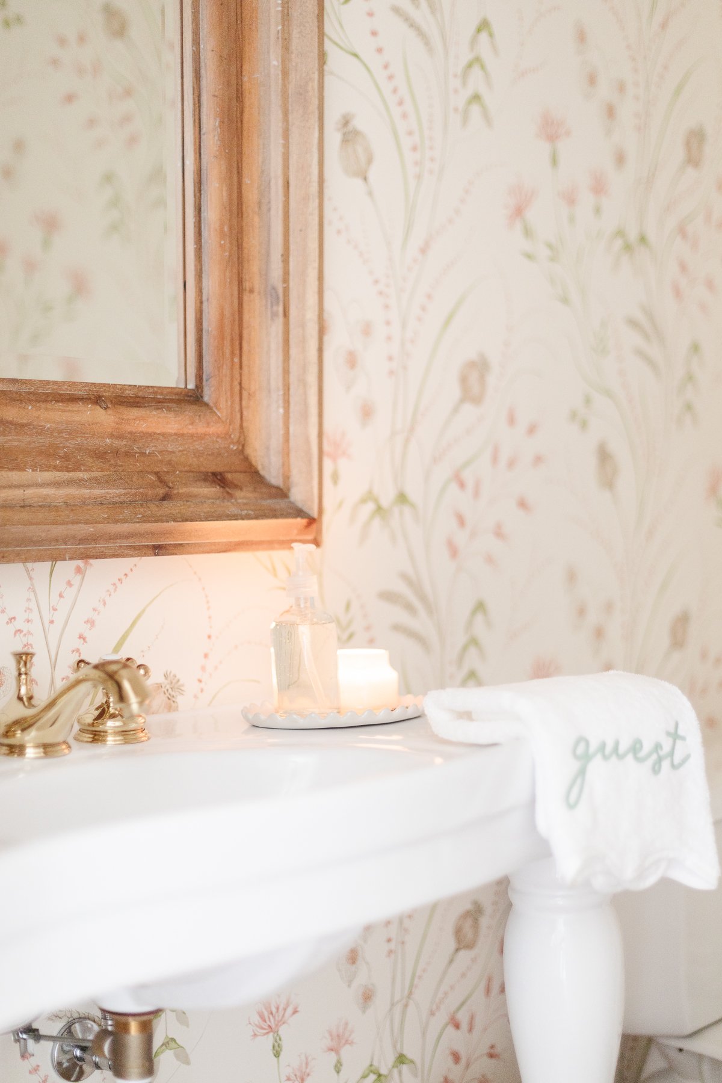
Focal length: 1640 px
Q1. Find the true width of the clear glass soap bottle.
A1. about 0.07m

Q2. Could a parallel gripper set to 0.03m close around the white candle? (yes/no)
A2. no

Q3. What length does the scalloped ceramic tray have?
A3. about 0.19m

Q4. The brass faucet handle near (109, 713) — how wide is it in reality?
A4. about 0.07m

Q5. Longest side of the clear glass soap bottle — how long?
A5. about 0.18m

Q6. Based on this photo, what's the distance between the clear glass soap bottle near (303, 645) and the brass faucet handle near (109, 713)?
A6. about 0.22m

